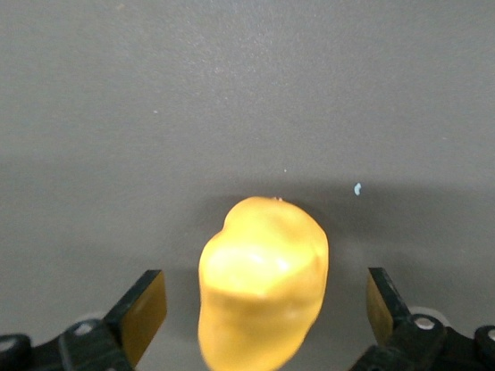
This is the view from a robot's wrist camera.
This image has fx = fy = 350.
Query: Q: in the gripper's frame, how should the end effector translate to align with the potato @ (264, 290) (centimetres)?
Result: left: 0.0, then up: 0.6
